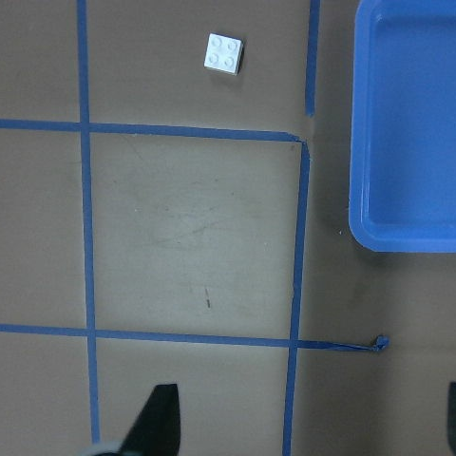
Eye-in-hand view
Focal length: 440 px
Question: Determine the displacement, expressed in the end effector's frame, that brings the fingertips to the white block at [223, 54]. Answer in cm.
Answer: 7.2 to the left, then 20.5 up, then 31.1 forward

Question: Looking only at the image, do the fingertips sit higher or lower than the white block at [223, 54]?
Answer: lower

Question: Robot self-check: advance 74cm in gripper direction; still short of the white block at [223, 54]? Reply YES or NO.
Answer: NO

